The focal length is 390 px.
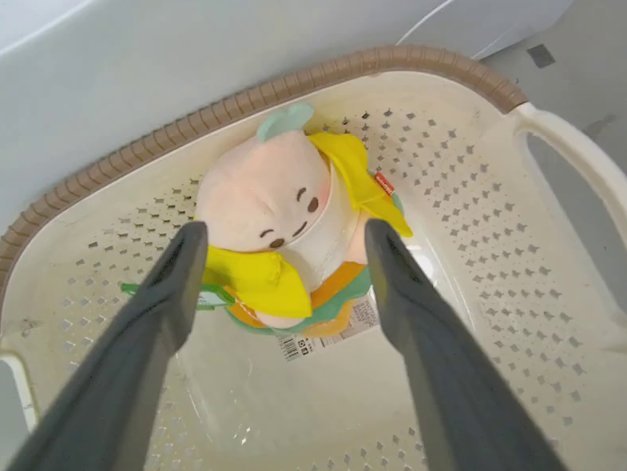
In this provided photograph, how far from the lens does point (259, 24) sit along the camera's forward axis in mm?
158

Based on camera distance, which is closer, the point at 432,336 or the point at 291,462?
the point at 432,336

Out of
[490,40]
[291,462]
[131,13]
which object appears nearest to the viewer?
[131,13]

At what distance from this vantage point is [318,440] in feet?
1.031

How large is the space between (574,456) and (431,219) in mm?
167

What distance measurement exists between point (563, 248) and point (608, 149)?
19.7cm

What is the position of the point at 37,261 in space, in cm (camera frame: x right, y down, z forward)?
(-15.6, 1.5, 21.2)

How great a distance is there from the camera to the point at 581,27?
336mm

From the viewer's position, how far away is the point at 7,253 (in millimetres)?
196

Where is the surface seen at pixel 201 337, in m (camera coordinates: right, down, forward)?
(-0.096, 0.086, 0.332)

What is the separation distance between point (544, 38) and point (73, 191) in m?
0.390

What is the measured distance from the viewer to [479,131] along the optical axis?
204mm

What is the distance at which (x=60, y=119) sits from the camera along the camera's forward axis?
16.0 centimetres

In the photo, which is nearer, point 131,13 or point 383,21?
point 131,13

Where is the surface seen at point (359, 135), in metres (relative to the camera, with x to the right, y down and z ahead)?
(0.029, -0.063, 0.247)

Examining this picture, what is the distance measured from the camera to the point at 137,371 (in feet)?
0.222

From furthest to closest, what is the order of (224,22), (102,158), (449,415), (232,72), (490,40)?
(490,40) → (102,158) → (232,72) → (224,22) → (449,415)

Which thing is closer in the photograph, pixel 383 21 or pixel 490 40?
pixel 383 21

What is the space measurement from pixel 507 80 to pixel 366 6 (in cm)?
7.4

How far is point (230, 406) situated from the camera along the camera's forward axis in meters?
0.324

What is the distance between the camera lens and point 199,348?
13.04 inches

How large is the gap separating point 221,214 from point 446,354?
0.140 metres

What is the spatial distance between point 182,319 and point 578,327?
0.197 m
